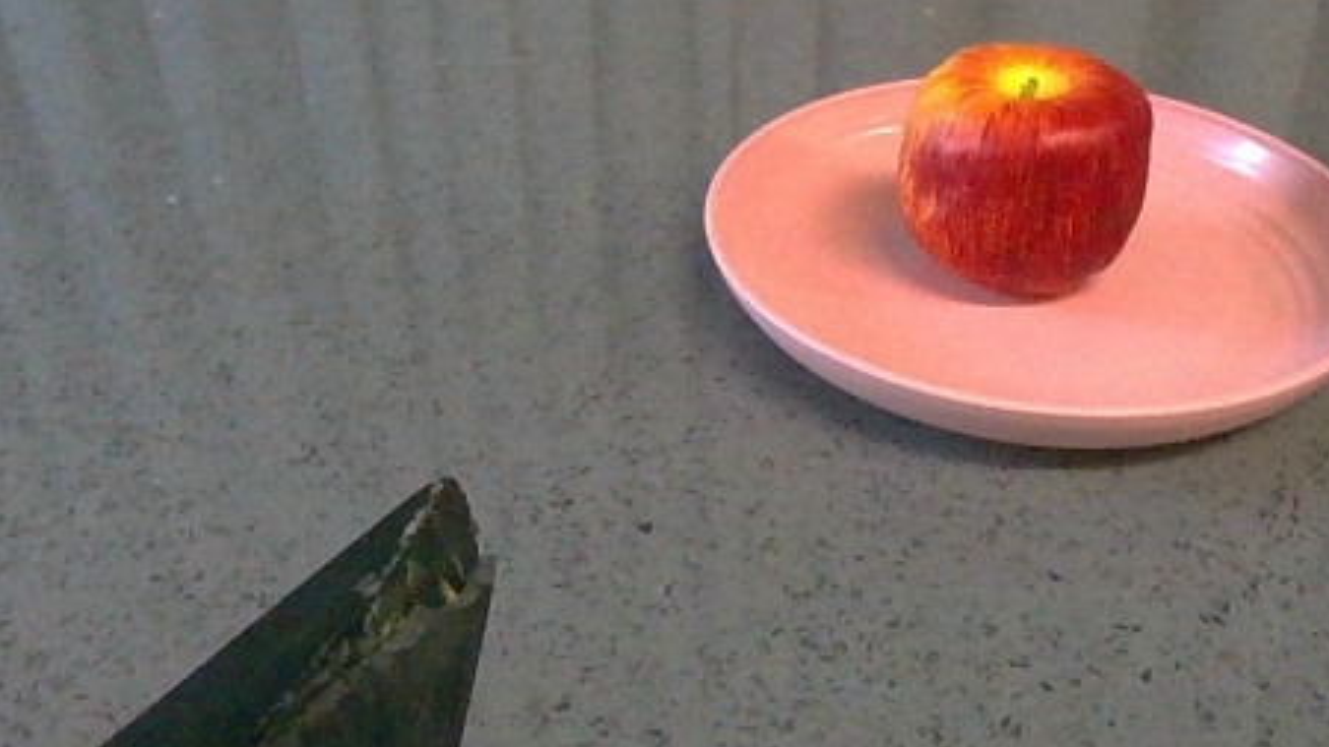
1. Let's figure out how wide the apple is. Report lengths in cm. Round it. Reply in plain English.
The span of the apple from edge to edge is 7 cm.
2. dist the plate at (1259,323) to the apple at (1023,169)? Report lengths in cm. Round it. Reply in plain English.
distance from the plate to the apple is roughly 9 cm
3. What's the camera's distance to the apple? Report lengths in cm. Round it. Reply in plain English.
Along the camera's viewing axis, the apple is 31 cm out.
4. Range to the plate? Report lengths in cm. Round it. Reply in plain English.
The estimated depth of the plate from the camera is 33 cm.
